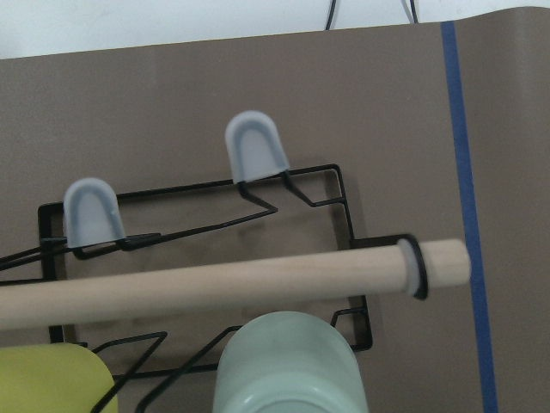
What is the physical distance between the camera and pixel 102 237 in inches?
5.70

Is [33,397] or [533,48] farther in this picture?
[533,48]

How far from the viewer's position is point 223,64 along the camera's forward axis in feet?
1.032

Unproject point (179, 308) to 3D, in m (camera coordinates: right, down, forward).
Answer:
(-0.029, 0.031, 0.122)

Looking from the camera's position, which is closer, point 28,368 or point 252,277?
point 252,277

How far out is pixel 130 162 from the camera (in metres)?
0.312

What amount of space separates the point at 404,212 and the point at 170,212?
0.176 metres

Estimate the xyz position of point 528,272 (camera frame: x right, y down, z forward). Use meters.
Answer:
(0.182, 0.046, 0.286)

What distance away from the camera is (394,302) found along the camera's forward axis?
29.0 cm

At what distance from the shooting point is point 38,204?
313 mm

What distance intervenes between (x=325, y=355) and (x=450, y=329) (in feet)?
0.541

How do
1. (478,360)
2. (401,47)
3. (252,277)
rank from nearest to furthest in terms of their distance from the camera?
(252,277)
(478,360)
(401,47)

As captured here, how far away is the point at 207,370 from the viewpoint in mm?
291

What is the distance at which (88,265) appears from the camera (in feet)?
1.001

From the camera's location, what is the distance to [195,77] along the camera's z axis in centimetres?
31.5

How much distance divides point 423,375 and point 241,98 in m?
0.245

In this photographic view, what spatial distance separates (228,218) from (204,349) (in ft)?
0.320

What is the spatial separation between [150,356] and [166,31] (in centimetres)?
32.7

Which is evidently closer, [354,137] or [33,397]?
[33,397]

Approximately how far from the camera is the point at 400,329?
0.288 meters

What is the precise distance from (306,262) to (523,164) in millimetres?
249

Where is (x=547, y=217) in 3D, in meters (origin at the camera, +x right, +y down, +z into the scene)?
(0.198, 0.007, 0.288)

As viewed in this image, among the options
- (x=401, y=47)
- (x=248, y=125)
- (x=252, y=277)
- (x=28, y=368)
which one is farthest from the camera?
(x=401, y=47)
